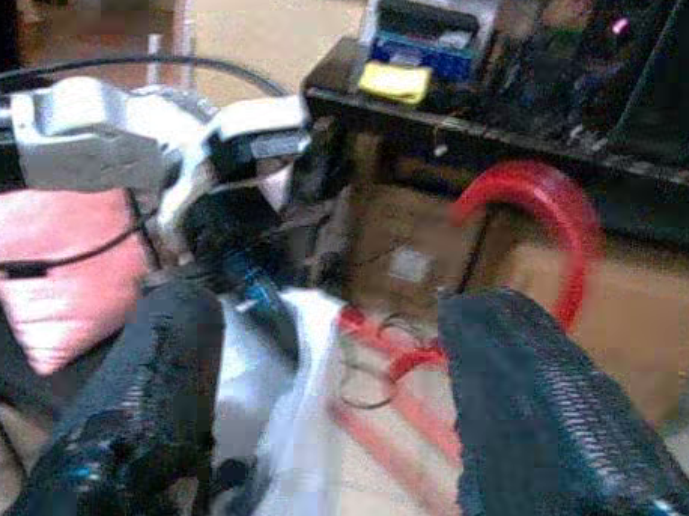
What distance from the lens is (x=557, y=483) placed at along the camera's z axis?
6.3 cm

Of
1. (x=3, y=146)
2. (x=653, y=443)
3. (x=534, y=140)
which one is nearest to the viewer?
(x=653, y=443)

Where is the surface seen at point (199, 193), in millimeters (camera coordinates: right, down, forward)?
(-87, -38, 359)

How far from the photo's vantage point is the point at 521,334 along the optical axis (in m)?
0.08

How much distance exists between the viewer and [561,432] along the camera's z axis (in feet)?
0.21

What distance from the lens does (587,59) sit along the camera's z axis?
1.11 m

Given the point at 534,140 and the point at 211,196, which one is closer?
the point at 211,196

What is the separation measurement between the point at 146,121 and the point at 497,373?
0.33m

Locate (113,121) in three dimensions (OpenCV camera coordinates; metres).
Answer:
(-0.132, -0.078, 0.338)

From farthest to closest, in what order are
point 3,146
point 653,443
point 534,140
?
point 534,140 > point 3,146 > point 653,443

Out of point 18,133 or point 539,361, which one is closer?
point 539,361

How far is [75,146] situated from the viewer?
336mm

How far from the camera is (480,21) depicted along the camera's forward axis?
1.20 meters

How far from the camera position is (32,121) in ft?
1.08

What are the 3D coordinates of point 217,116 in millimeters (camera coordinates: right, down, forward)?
(-74, -81, 349)

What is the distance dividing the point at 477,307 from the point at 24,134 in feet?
1.04

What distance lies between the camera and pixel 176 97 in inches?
15.97

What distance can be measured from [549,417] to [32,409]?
890 millimetres

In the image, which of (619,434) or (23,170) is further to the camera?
(23,170)

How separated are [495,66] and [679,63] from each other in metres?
0.32

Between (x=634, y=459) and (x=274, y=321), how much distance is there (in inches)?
12.45

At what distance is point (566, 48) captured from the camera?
1150mm

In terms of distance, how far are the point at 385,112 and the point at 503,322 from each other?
1.04 m
